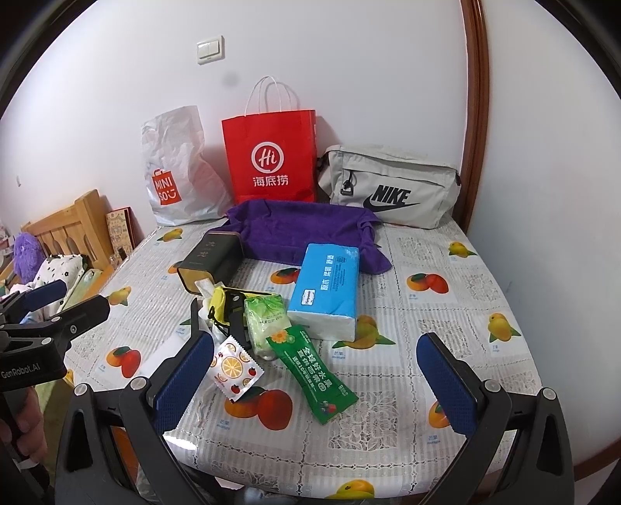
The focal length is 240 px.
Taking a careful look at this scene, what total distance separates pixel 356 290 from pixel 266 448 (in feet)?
0.774

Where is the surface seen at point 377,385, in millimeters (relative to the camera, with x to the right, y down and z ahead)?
(76, 150, 263)

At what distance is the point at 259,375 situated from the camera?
260mm

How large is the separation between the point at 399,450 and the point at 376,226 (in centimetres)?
48.5

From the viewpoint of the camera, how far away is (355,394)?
256mm

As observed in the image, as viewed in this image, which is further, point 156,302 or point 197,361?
point 156,302

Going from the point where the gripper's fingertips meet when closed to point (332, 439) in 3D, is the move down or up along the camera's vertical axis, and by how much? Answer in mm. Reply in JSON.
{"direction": "down", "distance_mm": 155}

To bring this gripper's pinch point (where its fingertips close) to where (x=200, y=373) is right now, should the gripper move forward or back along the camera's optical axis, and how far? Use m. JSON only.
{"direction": "back", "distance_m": 0.041}

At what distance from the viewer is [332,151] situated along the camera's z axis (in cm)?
54.8

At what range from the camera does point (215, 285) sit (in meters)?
0.370

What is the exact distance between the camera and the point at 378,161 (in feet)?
1.738

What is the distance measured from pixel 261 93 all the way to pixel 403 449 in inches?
32.49

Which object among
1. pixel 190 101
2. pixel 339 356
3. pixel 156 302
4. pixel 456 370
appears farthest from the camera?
pixel 190 101

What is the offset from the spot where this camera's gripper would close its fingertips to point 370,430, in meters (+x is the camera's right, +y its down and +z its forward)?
(0.060, 0.149, 0.086)

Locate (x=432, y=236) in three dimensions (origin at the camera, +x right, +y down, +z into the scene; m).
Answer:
(0.289, -0.068, 0.540)

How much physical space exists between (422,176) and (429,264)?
0.758 feet

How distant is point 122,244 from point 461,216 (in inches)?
53.27

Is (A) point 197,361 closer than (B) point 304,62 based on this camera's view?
Yes

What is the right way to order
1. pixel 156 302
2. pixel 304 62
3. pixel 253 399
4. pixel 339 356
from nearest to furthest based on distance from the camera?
pixel 253 399
pixel 339 356
pixel 156 302
pixel 304 62

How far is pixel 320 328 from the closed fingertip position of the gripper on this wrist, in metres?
0.187

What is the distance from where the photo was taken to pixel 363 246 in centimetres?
43.8

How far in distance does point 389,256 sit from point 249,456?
16.79 inches

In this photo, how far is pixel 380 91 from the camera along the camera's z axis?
537 mm

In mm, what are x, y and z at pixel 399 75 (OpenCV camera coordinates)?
(243, -542, 499)

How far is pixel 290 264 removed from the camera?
462 mm

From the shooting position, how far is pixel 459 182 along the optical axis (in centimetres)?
57.7

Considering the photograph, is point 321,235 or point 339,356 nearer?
point 339,356
